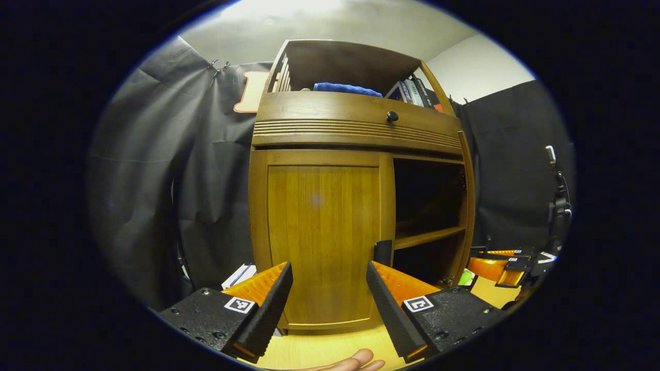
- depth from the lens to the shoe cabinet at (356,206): 11.5in
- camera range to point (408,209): 26.3in
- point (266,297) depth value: 3.2in
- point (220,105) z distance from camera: 22.2in
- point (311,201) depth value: 11.0in
